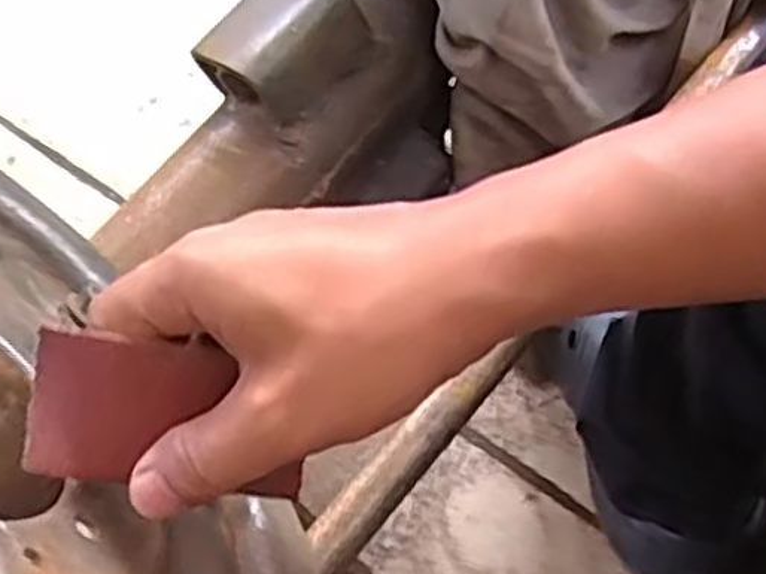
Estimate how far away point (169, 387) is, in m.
0.288
